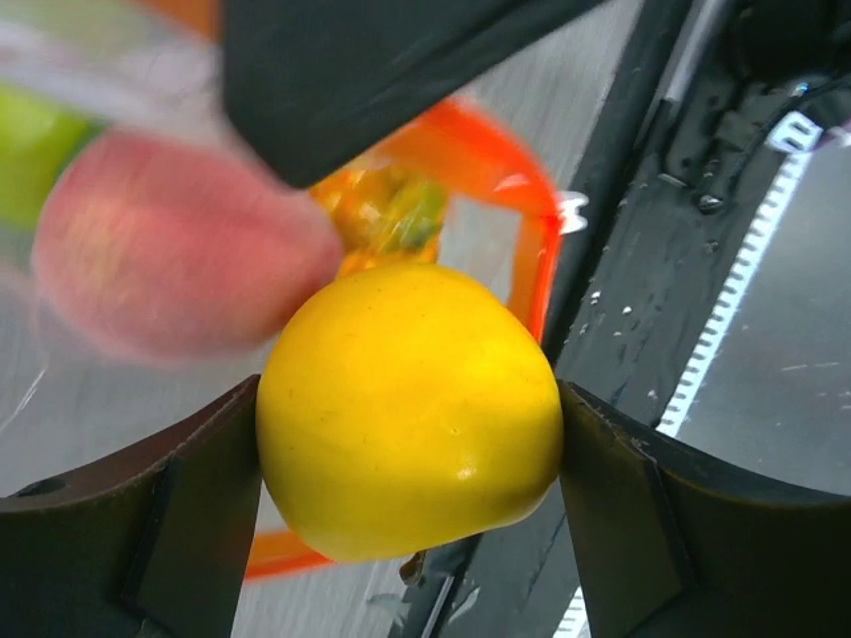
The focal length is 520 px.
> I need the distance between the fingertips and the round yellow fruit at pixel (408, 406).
The round yellow fruit at pixel (408, 406) is 4.2 centimeters away.
